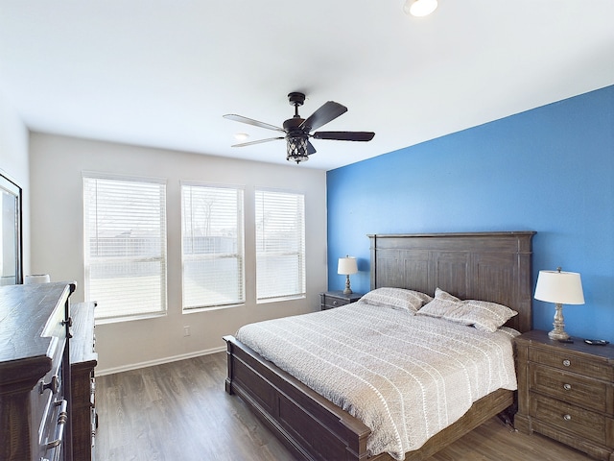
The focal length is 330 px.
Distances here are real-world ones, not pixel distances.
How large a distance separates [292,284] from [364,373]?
317cm

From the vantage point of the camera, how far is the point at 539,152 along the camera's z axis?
2.96m

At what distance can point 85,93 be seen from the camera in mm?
2514

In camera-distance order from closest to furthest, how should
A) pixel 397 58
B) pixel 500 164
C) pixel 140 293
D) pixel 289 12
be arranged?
1. pixel 289 12
2. pixel 397 58
3. pixel 500 164
4. pixel 140 293

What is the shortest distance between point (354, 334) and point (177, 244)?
2.55 m

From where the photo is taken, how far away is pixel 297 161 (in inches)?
104

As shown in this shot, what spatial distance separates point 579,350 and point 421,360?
1.19 metres

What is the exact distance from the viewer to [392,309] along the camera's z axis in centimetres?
366

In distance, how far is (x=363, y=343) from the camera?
8.59ft

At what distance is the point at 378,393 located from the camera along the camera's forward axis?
188 cm

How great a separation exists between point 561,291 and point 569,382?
653 mm

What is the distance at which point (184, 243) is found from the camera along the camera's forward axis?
424 centimetres

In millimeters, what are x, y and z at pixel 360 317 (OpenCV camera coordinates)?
(558, 910, 3428)

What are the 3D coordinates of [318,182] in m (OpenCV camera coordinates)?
(0.18, -0.79, 5.45)

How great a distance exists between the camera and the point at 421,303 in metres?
3.63

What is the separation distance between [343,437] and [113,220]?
11.1 feet

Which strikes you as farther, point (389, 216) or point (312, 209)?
point (312, 209)

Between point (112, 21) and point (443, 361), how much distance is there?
2834 millimetres

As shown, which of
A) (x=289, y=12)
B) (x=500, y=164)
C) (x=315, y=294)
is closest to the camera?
(x=289, y=12)

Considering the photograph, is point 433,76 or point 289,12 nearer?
point 289,12

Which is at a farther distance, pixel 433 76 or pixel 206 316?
pixel 206 316

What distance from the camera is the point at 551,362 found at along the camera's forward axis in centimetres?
247

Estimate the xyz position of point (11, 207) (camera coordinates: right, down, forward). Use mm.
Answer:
(-2286, -175, 2533)
